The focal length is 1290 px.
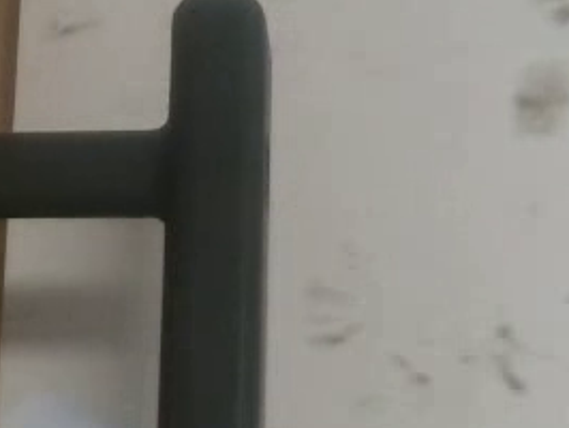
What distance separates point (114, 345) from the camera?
25.8 centimetres

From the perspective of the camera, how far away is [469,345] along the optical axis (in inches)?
9.93

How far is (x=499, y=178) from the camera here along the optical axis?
26.1cm

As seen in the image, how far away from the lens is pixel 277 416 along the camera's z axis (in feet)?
0.824

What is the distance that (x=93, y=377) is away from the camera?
25.6cm

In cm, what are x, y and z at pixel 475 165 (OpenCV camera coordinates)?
(3.8, -0.9, 26.2)

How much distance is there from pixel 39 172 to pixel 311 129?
84 mm

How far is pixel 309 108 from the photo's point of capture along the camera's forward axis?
269mm

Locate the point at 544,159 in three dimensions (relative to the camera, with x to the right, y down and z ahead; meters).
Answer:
(0.051, -0.010, 0.261)

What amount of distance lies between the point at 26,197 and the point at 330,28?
3.85 inches

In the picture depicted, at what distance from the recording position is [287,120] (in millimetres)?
268

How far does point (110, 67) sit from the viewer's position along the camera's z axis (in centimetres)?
27.5

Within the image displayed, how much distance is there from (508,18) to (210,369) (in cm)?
12.2

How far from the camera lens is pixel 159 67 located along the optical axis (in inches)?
10.79

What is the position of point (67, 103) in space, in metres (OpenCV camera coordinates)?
(-0.046, -0.023, 0.273)

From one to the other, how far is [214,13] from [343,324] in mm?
80

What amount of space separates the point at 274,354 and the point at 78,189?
0.239ft

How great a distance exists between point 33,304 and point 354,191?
69 mm
